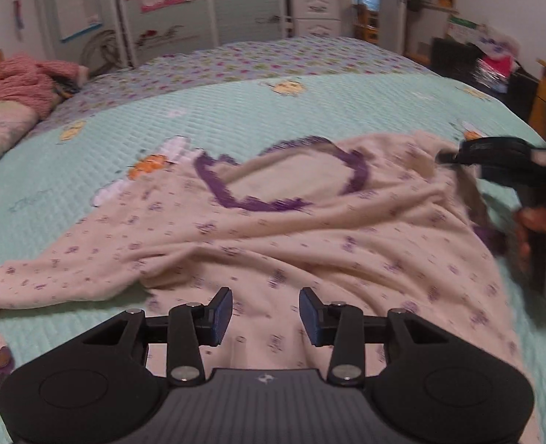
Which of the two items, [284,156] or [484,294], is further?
[284,156]

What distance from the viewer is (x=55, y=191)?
1.151 feet

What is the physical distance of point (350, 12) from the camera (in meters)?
3.180

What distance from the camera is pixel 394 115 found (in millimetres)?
449

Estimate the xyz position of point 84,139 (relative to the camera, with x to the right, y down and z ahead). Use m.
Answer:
(-0.422, -0.188, 0.489)

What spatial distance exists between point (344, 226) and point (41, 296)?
305mm

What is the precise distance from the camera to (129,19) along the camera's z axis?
144.0 centimetres

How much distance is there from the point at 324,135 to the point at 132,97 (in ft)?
2.040

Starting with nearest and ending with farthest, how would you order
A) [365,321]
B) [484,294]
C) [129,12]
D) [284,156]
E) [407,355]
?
[407,355], [365,321], [484,294], [284,156], [129,12]

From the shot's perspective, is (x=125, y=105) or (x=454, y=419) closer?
(x=454, y=419)

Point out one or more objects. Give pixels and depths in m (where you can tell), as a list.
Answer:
- white drawer chest [315,12]: 1.653 m
- mint-green quilted bed cover [232,112]: 0.478 m
- purple neckband [272,206]

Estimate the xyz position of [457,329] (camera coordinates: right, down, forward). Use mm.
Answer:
(143, 81, 163)

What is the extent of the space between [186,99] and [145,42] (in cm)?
172.5

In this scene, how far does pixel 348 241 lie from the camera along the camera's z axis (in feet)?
0.724

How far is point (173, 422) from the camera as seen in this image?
0.041 meters

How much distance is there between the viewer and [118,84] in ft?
2.797

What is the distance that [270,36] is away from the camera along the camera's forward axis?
5.910 ft

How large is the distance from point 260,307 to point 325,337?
10.0 cm
